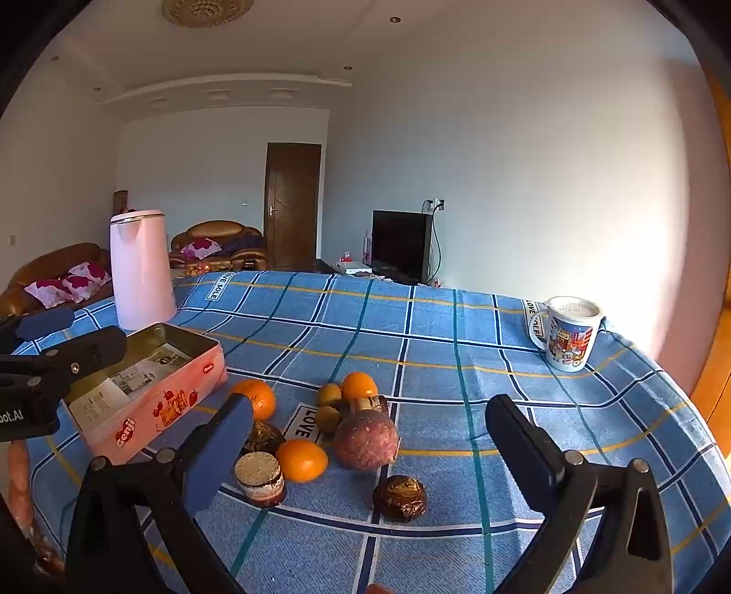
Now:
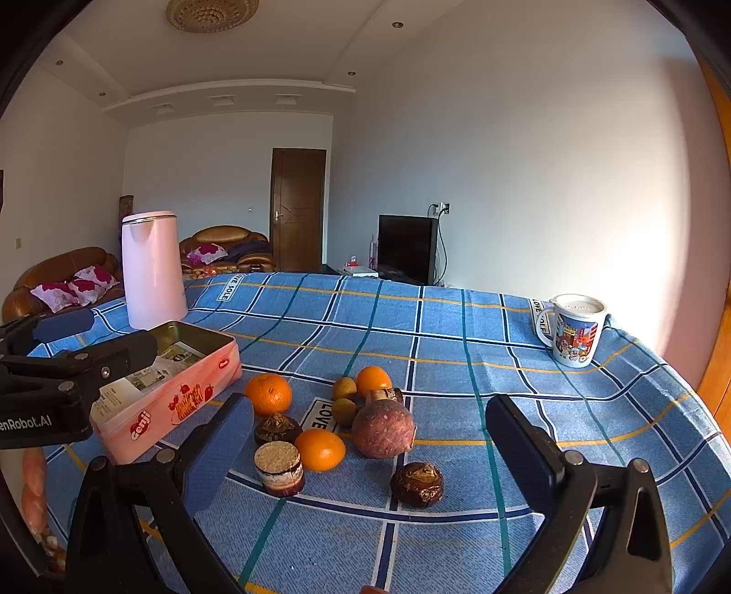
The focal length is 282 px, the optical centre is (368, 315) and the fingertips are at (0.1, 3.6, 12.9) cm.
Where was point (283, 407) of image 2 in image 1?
[266, 415]
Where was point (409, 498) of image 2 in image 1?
[391, 512]
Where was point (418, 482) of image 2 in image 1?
[400, 497]
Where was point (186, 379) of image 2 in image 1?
[170, 384]
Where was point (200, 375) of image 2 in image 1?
[185, 380]
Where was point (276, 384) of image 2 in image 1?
[260, 391]
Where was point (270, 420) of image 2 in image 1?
[252, 428]
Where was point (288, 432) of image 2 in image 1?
[269, 441]
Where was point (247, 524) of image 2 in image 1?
[229, 534]
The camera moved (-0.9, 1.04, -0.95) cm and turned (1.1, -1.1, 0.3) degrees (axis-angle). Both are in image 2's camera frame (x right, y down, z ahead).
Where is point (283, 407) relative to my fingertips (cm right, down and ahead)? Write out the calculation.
In image 1: (266, 415)
Lens distortion: too large to triangulate
Estimated depth ≈ 24.9 cm
Right of the camera ≈ -8.1 cm
Down from the camera ≈ 8.8 cm
Offset = (right, down, depth) − fingertips = (-8.1, 8.8, 24.9) − (0.1, 3.6, 12.9) = (-8.2, 5.2, 12.0) cm
Would closing now pinch that exact spot? no
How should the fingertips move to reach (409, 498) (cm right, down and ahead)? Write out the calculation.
In image 1: (391, 512)
Lens distortion: too large to triangulate
Estimated depth ≈ 16.0 cm
Right of the camera ≈ 2.7 cm
Down from the camera ≈ 12.5 cm
Offset = (right, down, depth) − fingertips = (2.7, 12.5, 16.0) − (0.1, 3.6, 12.9) = (2.6, 8.9, 3.1) cm
Would closing now pinch that exact spot? no
